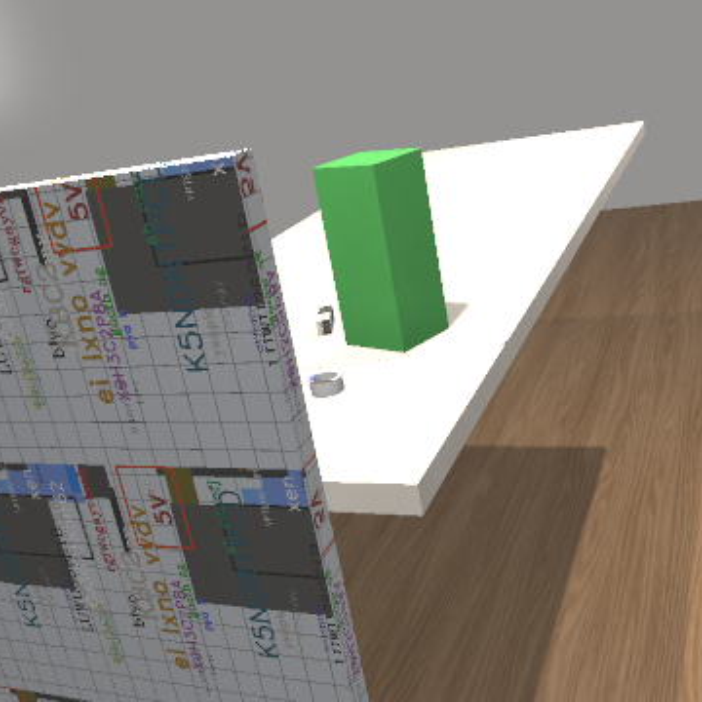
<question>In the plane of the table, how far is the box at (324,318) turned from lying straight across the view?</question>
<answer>87°</answer>
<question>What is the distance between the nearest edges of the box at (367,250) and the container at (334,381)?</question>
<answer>3.5 inches</answer>
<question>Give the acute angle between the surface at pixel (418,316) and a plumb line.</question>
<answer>0°</answer>
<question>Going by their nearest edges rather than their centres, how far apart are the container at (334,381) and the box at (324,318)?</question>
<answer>6.2 inches</answer>
